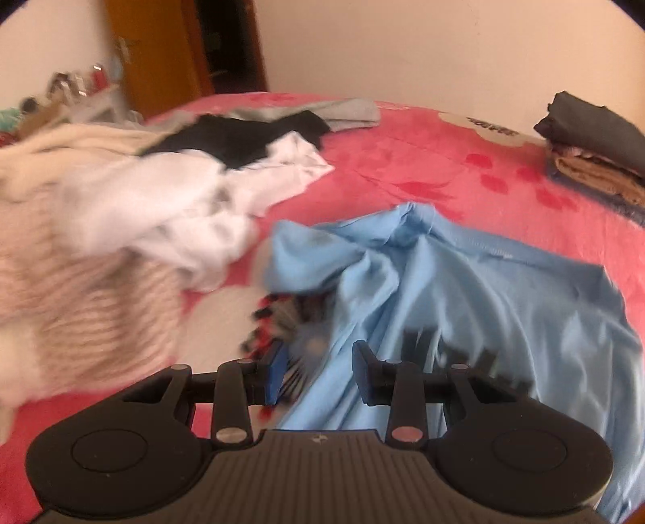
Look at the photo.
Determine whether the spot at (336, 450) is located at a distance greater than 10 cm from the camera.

no

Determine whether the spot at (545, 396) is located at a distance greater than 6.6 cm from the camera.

yes

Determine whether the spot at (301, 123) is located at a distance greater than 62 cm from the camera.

no

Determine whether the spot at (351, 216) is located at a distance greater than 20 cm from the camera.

yes

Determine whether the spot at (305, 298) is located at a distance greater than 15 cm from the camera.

yes

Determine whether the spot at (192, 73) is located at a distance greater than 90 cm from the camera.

yes

